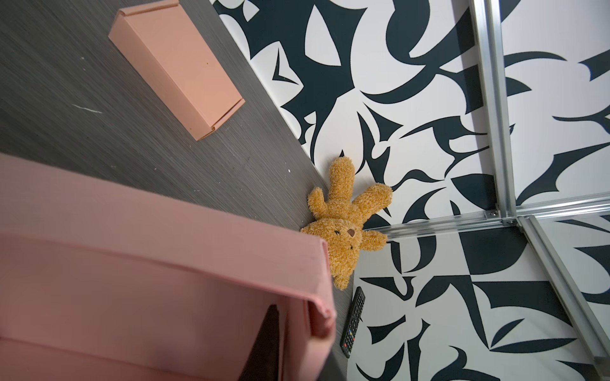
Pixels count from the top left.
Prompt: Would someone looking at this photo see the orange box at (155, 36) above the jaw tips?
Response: yes

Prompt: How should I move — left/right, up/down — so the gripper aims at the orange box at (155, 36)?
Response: 166 millimetres left, 131 millimetres up

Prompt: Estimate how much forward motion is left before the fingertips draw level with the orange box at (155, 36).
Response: 261 millimetres

